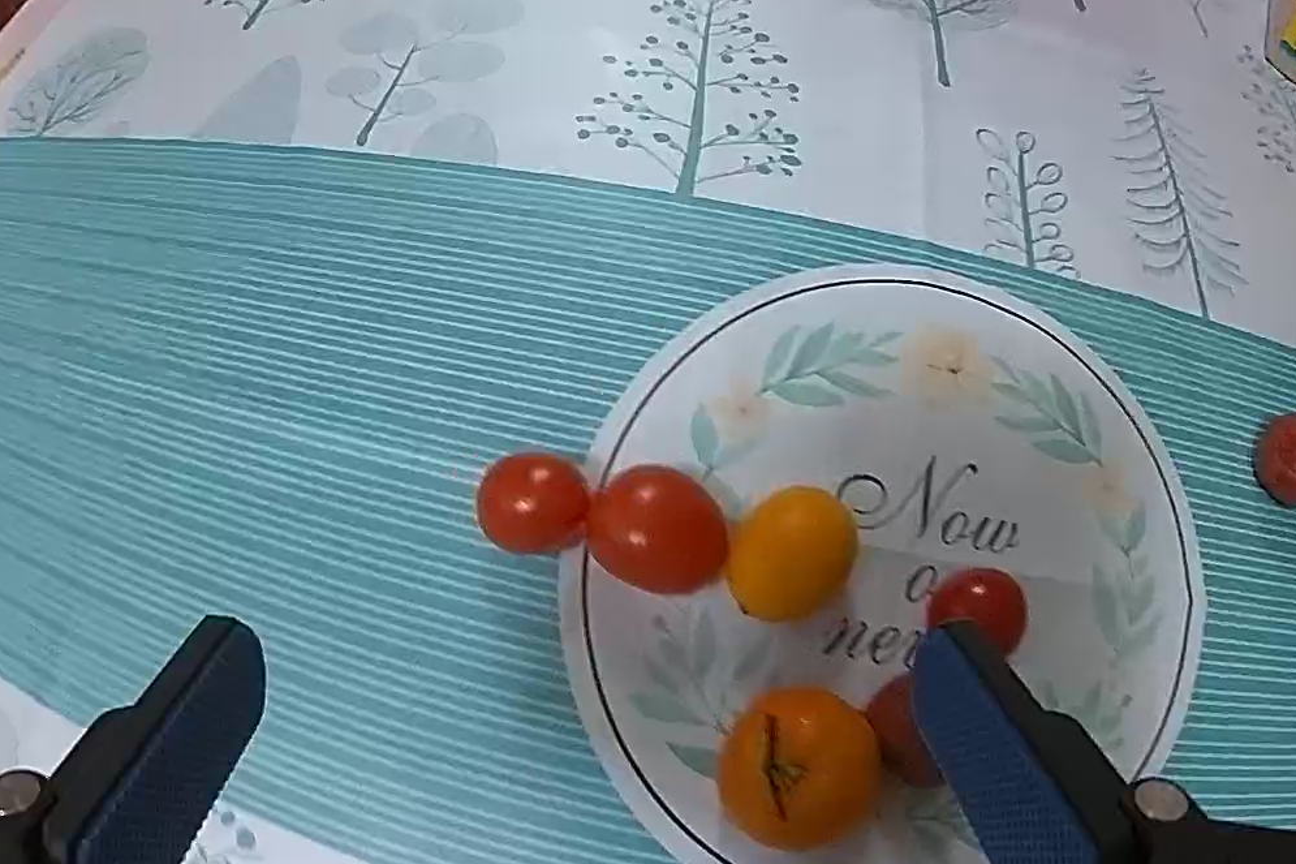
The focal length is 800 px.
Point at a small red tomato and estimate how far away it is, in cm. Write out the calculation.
Position in the image: (534, 498)
Edges: (476, 503), (589, 503)
Size in pixels = 589 - 476 = 113 px
Actual size ≈ 2.9 cm
Depth = focal length · actual size / size in pixels = 800 · 2.9 / 113 = 20.5 cm
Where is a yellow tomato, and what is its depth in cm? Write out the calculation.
Position in the image: (795, 551)
Edges: (740, 606), (841, 504)
Size in pixels = √((841 - 740)² + (606 - 504)²) = 144 px
Actual size ≈ 3.6 cm
Depth = focal length · actual size / size in pixels = 800 · 3.6 / 144 = 20.0 cm
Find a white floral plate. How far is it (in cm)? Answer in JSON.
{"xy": [969, 433], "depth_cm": 22.4}
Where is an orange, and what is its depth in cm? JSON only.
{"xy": [802, 751], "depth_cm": 16.2}
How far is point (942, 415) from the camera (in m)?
0.227
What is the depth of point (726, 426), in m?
0.232
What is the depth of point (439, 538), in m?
0.224
